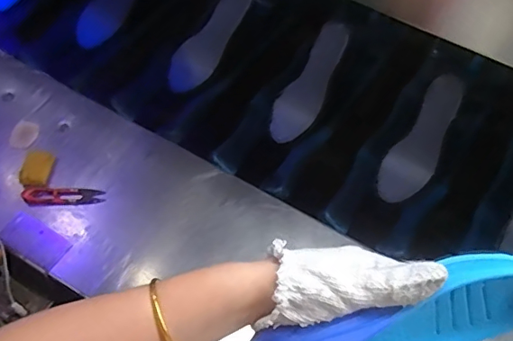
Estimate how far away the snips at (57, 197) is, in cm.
67.0
